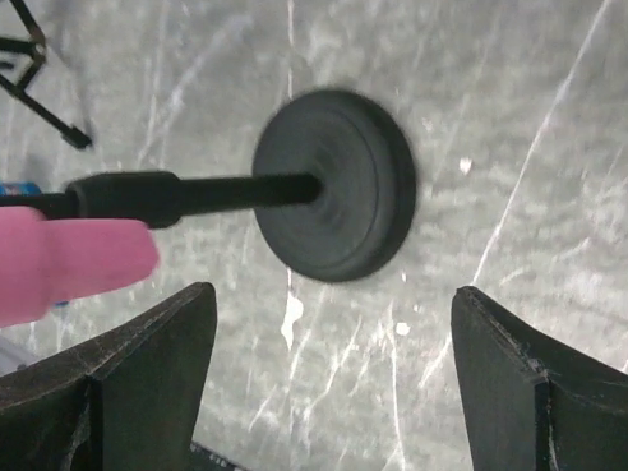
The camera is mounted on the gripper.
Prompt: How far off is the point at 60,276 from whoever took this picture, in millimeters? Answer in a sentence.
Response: Seen from the camera, the point at 60,276 lies at a depth of 155 millimeters.

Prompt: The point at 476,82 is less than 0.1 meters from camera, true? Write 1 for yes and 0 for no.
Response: 0

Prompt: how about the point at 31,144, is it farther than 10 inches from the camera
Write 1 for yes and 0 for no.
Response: 1

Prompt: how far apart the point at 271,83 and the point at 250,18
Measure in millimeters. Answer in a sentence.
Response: In the real scene, the point at 271,83 and the point at 250,18 are separated by 44 millimeters, point to point.

